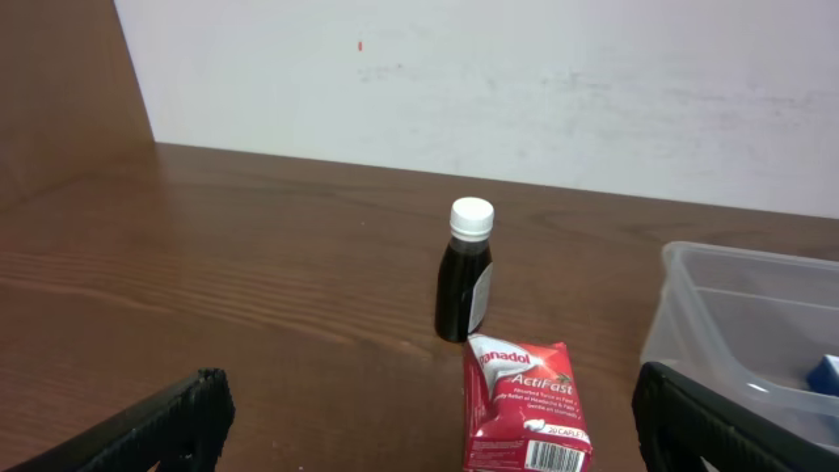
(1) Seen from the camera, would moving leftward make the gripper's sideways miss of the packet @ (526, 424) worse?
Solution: Yes.
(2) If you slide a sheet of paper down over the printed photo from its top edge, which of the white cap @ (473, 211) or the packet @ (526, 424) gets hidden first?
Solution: The white cap.
